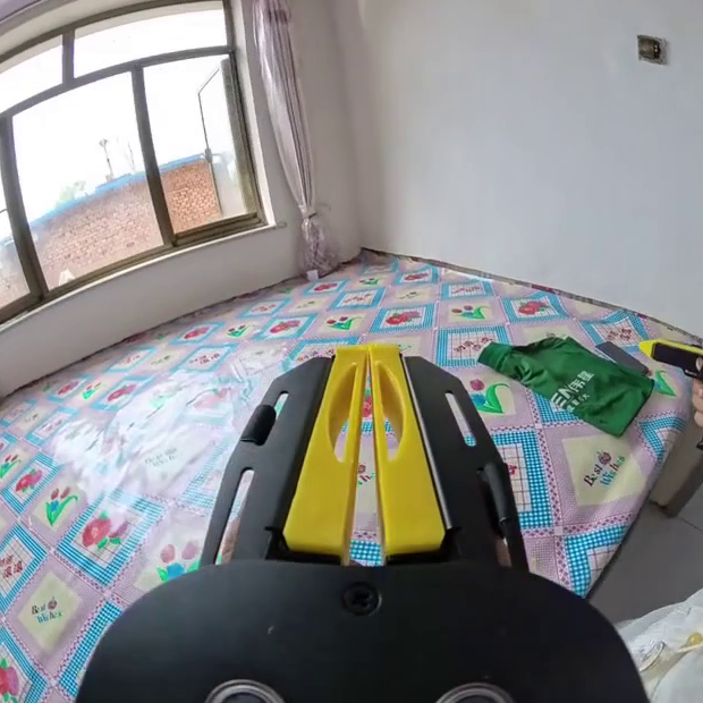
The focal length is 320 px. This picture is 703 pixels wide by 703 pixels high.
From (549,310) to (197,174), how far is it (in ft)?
7.564

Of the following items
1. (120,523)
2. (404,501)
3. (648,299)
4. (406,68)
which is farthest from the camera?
(406,68)

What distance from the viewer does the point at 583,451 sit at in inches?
22.10

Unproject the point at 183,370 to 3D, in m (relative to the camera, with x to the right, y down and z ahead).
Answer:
(-0.717, 0.078, 1.256)

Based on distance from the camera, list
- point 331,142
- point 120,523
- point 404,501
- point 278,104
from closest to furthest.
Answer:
point 404,501 → point 120,523 → point 278,104 → point 331,142

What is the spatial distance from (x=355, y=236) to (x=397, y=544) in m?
2.391

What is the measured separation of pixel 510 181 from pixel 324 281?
1.267 m

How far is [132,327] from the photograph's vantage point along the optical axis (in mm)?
1770

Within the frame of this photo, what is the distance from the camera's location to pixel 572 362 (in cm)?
78.7

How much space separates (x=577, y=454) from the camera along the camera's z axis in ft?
1.845

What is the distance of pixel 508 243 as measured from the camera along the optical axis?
1298 mm

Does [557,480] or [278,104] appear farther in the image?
[278,104]

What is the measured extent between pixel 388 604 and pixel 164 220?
7.882ft

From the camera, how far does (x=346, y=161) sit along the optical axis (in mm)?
1976

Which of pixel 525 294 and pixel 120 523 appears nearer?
pixel 120 523

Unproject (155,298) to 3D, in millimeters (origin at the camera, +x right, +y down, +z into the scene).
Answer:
(-1236, -328, 1792)

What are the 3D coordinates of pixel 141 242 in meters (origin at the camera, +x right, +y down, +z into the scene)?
(-1.431, -0.730, 1.828)

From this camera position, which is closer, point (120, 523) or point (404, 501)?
point (404, 501)

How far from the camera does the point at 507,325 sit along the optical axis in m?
1.097

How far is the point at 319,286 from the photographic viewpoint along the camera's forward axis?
77.93 inches

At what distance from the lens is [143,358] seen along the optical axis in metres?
1.448

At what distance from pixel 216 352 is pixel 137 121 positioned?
1686 millimetres

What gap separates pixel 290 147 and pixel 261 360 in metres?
1.386
